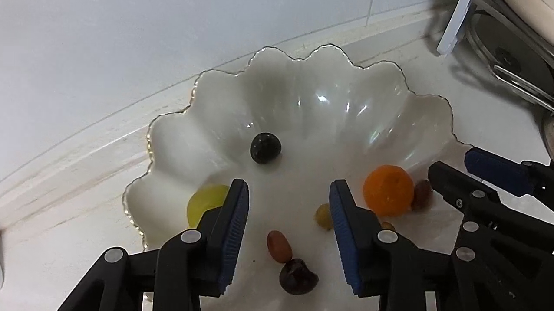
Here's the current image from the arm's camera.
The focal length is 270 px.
| 3D distance between the small brown fruit at <420, 194> and the dark round fruit at <265, 148> | 5.8 inches |
| deeper object, the small olive-coloured fruit at <323, 216> vs the scalloped white bowl | The scalloped white bowl |
| depth of the small reddish-brown fruit at <278, 246> | 7.5 inches |
| the dark round fruit at <265, 148> span across | 1.2 inches |
| nearer the camera, the dark round fruit at <265, 148> or the dark plum-like fruit at <298, 276> | The dark plum-like fruit |
